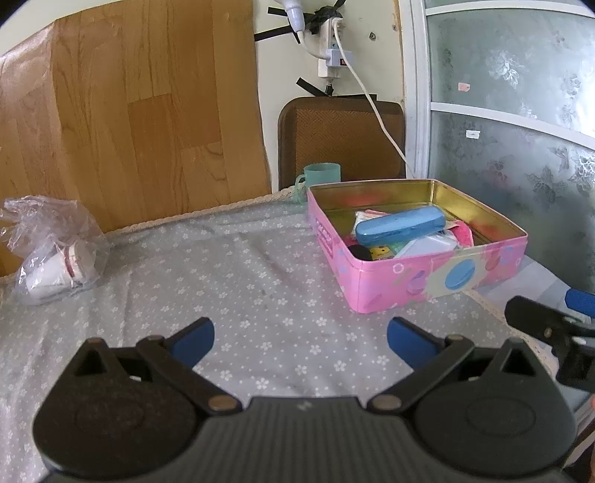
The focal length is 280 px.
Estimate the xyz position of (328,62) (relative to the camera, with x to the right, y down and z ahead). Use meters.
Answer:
(0.049, -0.394, 0.472)

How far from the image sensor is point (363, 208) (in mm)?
588

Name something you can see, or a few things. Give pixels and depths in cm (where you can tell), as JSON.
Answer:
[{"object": "pink tin box", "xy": [394, 282], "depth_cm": 29.8}, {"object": "pink cloth", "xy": [463, 232], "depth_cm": 46.3}, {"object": "teal mug", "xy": [321, 175], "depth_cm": 56.5}, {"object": "white cable", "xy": [372, 100]}, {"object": "grey flowered tablecloth", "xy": [223, 282], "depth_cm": 38.8}, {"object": "clear plastic bag", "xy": [52, 253]}]

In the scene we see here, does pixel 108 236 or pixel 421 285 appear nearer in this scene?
pixel 421 285

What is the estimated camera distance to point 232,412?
0.181 ft

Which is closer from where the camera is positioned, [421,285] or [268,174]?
[421,285]

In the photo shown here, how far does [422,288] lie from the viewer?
311 millimetres

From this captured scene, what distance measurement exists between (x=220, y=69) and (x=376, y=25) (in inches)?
17.32

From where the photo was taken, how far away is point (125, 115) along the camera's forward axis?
1.280 ft

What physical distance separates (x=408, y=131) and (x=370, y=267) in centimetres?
58.8

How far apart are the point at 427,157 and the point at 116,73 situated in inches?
30.19

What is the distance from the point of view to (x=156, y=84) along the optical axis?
39.1 cm

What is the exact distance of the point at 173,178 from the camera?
50.2 centimetres

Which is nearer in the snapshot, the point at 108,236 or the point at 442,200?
the point at 108,236

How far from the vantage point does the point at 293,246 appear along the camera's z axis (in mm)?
474

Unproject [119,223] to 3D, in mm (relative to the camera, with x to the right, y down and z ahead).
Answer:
(-390, -62, 483)

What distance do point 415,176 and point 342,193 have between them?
31.1cm

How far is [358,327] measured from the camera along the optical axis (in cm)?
29.5
